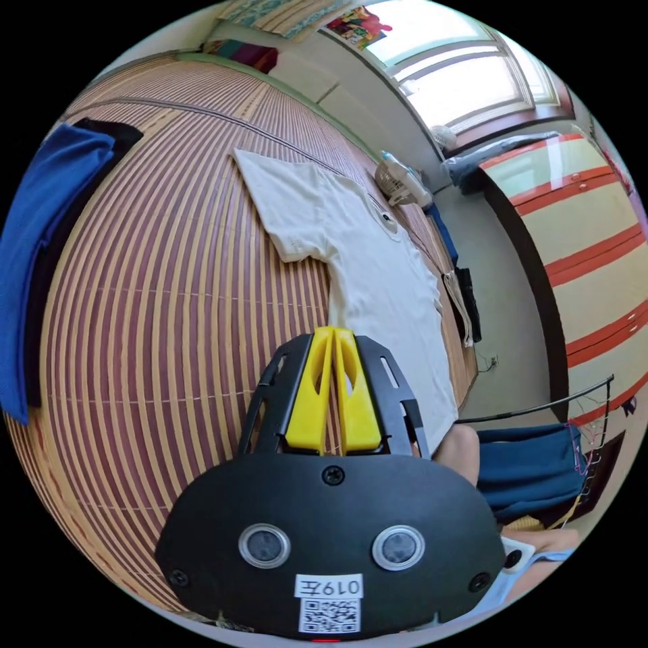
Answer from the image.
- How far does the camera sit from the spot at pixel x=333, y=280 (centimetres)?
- About 23.8 cm.
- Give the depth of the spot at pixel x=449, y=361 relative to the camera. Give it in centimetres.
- About 61.1 cm.
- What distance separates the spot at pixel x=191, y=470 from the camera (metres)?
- About 0.091 m.
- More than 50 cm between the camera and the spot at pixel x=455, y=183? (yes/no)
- Yes.
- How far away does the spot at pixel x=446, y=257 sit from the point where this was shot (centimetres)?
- About 136.6 cm.
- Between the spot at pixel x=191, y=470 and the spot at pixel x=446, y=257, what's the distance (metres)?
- About 1.841 m.
